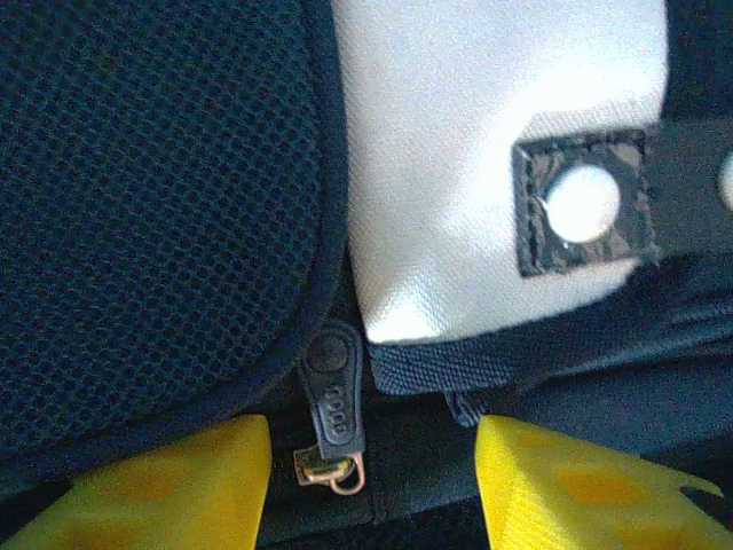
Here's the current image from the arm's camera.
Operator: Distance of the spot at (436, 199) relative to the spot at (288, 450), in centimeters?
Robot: 6.3
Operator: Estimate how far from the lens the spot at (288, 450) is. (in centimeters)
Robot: 9.8
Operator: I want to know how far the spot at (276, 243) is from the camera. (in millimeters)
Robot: 77
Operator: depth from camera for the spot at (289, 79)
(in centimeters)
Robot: 7.5
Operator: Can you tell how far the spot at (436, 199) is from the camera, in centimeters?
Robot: 8.4
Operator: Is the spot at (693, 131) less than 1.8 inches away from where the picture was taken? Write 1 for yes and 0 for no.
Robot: 0
